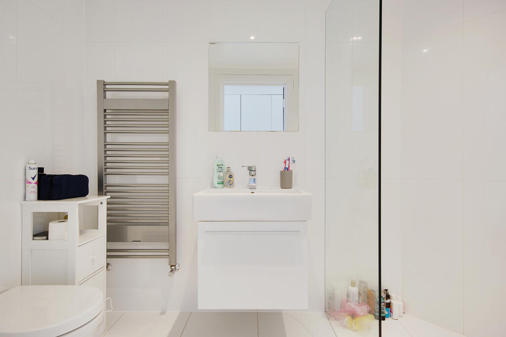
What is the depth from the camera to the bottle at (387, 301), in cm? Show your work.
Opposite edges: (387, 289), (388, 318)
Physical size across the view ≈ 19.0 cm
Size in the image = √((388 − 387)² + (318 − 289)²) = 29 px
Focal length ≈ 270 px
Distance from the camera = focal length × physical size ÷ size in the image = 270 × 19.0 ÷ 29 = 176.9 cm
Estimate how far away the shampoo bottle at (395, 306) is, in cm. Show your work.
Opposite edges: (394, 293), (395, 319)
Physical size across the view ≈ 16.6 cm
Size in the image = √((395 − 394)² + (319 − 293)²) = 26 px
Distance from the camera = focal length × physical size ÷ size in the image = 270 × 16.6 ÷ 26 = 172.4 cm
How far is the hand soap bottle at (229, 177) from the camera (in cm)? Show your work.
Opposite edges: (229, 166), (228, 187)
Physical size across the view ≈ 13.3 cm
Size in the image = √((229 − 228)² + (187 − 166)²) = 21 px
Distance from the camera = focal length × physical size ÷ size in the image = 270 × 13.3 ÷ 21 = 171.0 cm
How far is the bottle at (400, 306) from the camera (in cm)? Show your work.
Opposite edges: (400, 296), (401, 317)
Physical size across the view ≈ 13.4 cm
Size in the image = √((401 − 400)² + (317 − 296)²) = 21 px
Distance from the camera = focal length × physical size ÷ size in the image = 270 × 13.4 ÷ 21 = 172.3 cm
